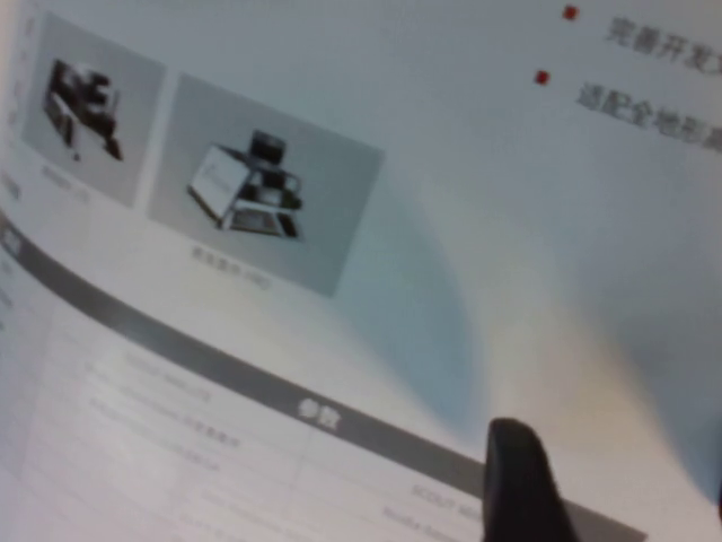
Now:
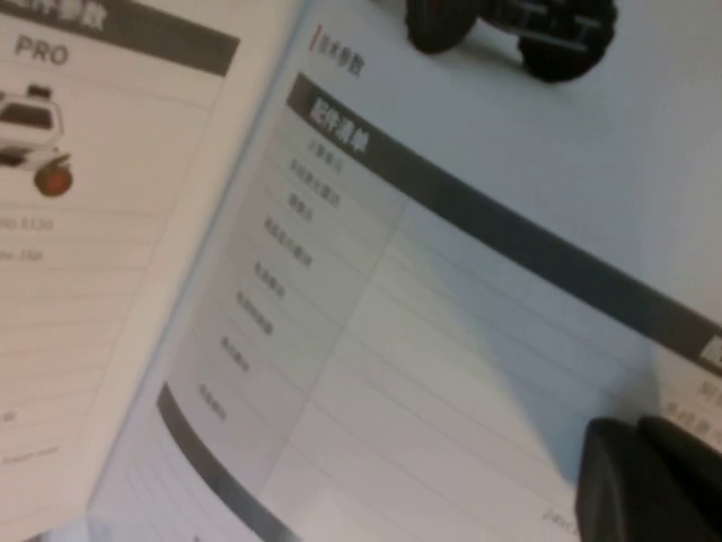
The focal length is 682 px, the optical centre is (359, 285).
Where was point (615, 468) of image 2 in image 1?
on the gripper
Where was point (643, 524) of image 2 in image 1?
on the gripper
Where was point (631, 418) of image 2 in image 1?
on the gripper
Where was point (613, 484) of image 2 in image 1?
on the gripper
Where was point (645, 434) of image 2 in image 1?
on the gripper
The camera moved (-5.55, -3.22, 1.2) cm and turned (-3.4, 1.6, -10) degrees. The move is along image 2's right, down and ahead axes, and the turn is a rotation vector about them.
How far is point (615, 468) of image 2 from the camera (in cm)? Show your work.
In image 1: it moves with the camera, so can't triangulate
Depth by eye ~ 9.6 cm
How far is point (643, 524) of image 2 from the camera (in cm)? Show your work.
In image 1: it moves with the camera, so can't triangulate
Depth by eye ~ 8.2 cm
